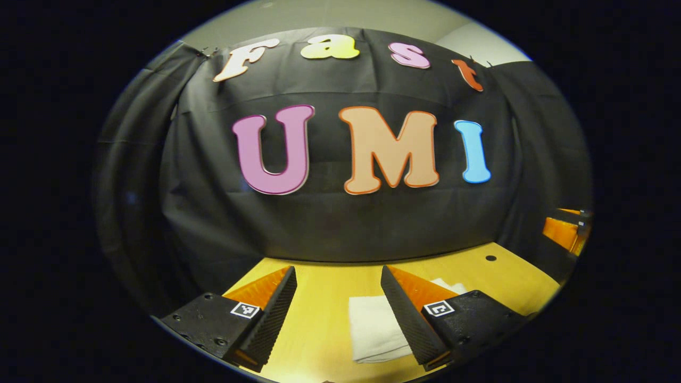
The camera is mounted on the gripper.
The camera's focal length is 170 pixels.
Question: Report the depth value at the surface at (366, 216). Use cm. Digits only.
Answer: 53.1

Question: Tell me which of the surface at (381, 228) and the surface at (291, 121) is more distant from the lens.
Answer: surface at (381, 228)

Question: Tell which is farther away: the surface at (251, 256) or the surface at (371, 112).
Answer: surface at (251, 256)

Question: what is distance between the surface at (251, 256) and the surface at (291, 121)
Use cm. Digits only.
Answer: 61.1

